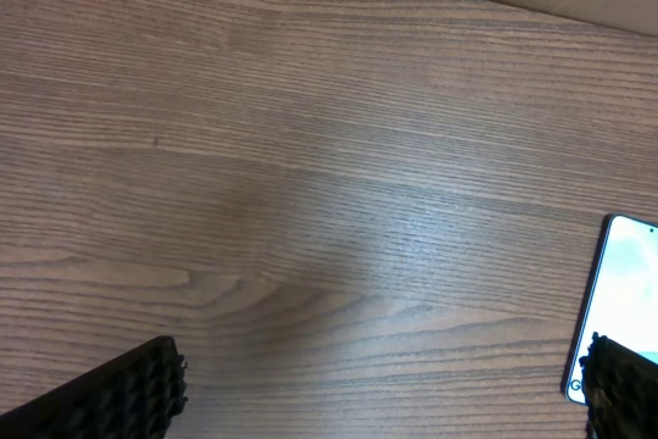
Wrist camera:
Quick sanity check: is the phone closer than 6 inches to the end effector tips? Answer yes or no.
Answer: No
